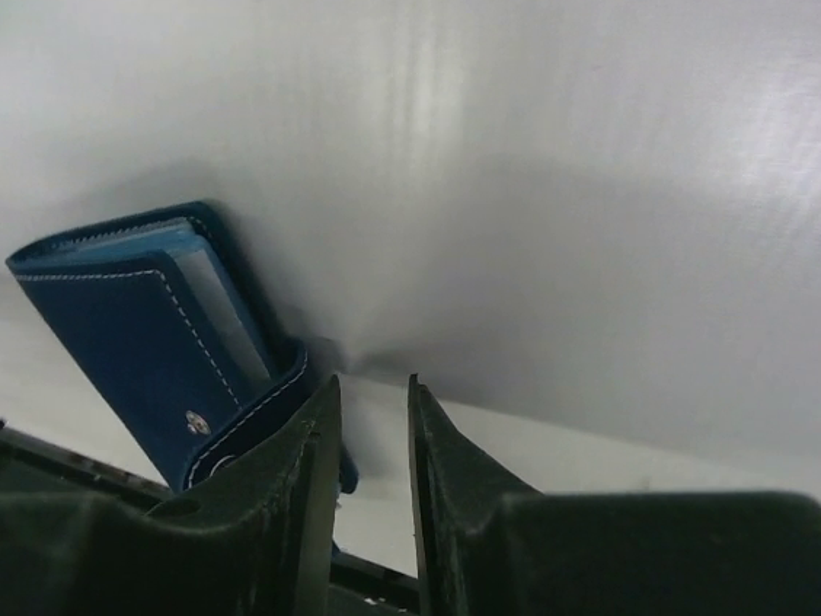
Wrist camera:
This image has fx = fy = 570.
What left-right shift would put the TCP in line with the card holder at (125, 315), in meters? 0.062 m to the left
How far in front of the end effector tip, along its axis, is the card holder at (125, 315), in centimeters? 1.2 cm
